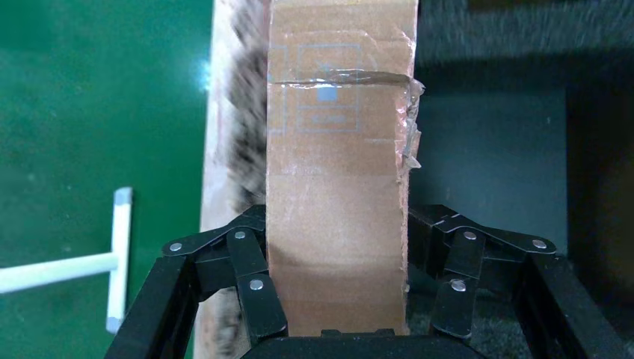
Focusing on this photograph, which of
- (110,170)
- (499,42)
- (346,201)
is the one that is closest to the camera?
(346,201)

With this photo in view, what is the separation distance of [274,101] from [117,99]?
38.0 cm

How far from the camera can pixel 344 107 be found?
4.66 inches

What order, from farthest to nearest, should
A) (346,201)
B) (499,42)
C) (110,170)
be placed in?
(110,170) → (499,42) → (346,201)

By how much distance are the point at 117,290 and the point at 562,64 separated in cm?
54.6

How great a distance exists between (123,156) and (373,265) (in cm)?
40.0

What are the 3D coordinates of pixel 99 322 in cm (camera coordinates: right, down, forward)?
(-29.2, 18.6, 42.9)

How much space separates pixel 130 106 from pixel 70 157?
11.6 centimetres

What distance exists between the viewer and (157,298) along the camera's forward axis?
0.303 feet

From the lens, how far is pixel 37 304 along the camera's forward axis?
0.456m

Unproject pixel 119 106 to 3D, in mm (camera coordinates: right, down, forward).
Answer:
(-252, -98, 410)

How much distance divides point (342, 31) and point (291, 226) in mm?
75

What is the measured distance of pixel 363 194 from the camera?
0.118 meters

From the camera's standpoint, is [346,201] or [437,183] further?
[437,183]

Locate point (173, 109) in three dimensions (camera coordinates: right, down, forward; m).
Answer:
(-0.175, -0.089, 0.391)

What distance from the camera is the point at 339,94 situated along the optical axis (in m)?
0.119

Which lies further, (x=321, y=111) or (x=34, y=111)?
(x=34, y=111)

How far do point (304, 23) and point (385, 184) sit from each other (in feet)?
0.219

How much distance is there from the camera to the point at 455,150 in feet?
1.168

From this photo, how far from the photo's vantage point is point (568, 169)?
1.069 feet

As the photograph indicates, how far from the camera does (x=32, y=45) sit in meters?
0.440

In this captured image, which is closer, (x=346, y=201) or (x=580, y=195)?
(x=346, y=201)

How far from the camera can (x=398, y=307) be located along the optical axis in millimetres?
118
